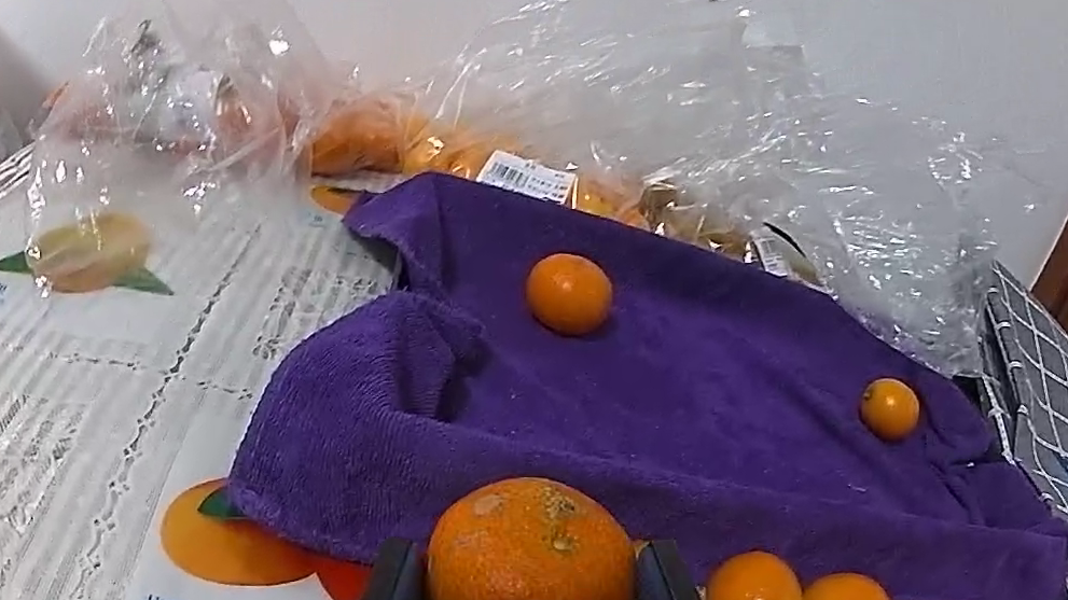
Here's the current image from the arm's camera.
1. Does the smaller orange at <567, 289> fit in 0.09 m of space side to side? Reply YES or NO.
YES
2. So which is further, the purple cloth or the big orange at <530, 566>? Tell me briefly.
The purple cloth is deeper.
